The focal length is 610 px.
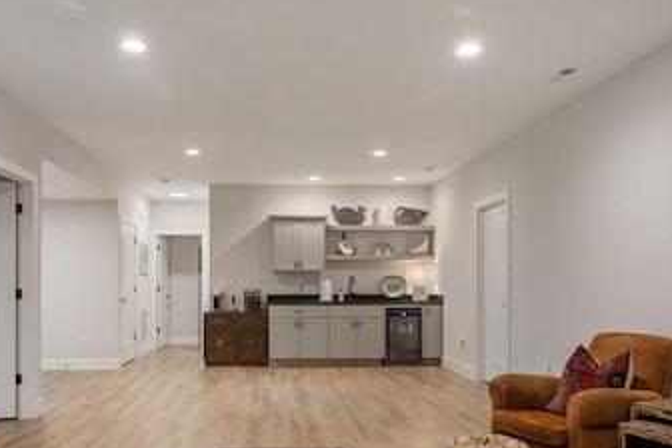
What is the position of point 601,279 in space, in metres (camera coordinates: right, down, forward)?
(1.93, 0.42, 4.57)

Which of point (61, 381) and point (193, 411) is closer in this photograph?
point (193, 411)

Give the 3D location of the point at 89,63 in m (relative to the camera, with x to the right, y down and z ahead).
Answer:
(-1.62, -1.03, 3.97)

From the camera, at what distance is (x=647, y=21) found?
11.9 feet

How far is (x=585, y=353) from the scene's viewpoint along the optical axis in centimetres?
364

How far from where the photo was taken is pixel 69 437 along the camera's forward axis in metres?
4.32

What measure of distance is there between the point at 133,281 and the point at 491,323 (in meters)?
5.12

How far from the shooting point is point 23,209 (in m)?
5.05

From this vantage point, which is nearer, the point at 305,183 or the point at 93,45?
the point at 93,45

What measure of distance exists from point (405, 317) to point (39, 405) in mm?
4917

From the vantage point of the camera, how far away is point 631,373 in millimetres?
3683

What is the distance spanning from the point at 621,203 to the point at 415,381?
3.52 metres

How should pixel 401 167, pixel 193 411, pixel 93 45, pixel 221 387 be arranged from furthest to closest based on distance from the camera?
pixel 401 167 → pixel 221 387 → pixel 193 411 → pixel 93 45

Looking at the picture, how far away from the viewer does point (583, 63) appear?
14.0 ft

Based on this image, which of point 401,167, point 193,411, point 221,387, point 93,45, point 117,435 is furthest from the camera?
point 401,167

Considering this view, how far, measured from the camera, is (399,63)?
13.7 ft

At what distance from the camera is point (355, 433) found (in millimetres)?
4595

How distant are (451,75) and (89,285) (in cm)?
561

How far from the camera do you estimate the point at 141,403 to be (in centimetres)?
559

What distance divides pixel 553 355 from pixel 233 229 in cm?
503

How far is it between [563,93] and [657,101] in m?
0.93

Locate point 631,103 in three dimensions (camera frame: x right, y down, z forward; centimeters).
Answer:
(197, -79, 435)

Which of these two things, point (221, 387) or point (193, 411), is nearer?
point (193, 411)
